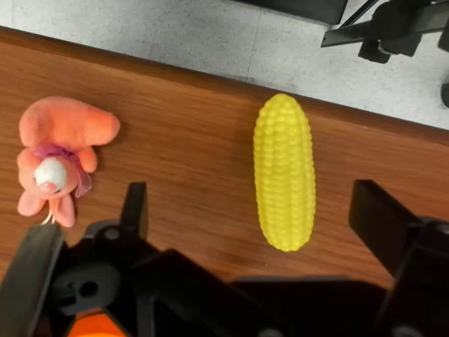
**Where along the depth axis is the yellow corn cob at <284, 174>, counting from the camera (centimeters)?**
20.0 centimeters from the camera.

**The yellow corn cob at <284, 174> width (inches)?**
My estimate is 1.3 inches.

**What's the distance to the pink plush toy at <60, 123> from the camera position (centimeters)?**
About 21.2 centimeters from the camera.

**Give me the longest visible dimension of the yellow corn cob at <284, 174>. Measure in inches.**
Roughly 3.5 inches.

